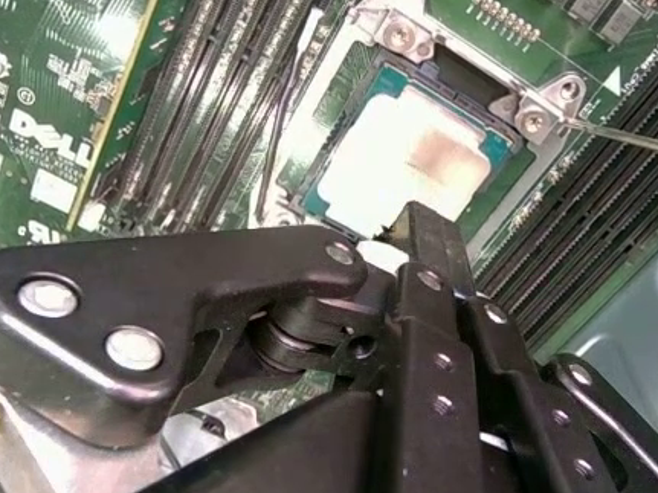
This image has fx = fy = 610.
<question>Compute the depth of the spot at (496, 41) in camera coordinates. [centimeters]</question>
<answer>about 17.1 centimeters</answer>
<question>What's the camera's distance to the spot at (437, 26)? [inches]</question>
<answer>about 6.6 inches</answer>
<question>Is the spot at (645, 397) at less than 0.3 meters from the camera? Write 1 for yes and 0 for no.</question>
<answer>1</answer>
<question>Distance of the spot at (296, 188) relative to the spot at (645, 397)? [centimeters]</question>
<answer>about 12.7 centimeters</answer>
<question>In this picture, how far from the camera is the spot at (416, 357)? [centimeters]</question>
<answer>about 8.8 centimeters</answer>
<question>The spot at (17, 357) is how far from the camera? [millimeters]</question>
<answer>about 66 millimeters</answer>
